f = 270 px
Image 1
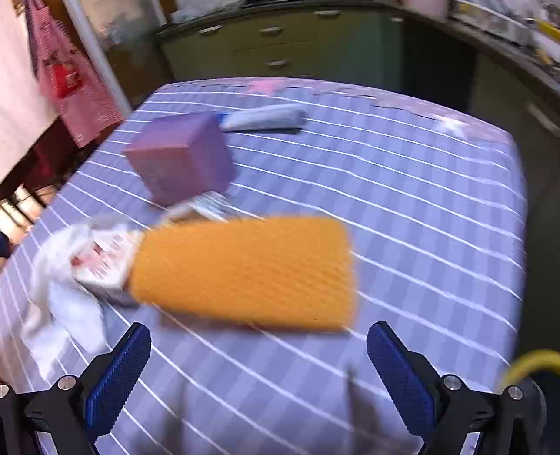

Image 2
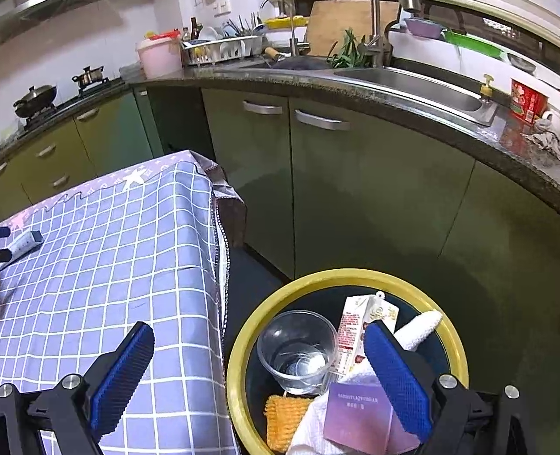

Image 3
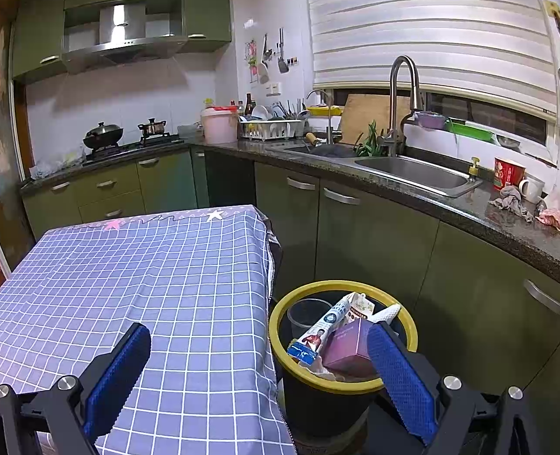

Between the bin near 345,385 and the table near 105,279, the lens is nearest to the bin.
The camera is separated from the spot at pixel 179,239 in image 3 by five hundred thirty-five millimetres.
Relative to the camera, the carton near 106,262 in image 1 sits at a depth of one hundred eighty-one millimetres.
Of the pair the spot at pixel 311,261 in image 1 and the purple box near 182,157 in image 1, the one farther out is the purple box near 182,157 in image 1.
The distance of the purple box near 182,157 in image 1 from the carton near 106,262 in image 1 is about one hundred four millimetres.
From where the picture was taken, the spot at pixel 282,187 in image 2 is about seven hundred fifty-one millimetres away.
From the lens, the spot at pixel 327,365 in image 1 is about one hundred forty-nine millimetres away.
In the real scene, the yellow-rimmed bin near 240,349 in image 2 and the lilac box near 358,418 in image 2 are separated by one hundred twenty-two millimetres, point to point.
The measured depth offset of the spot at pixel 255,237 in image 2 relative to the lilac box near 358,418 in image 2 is nine hundred three millimetres.
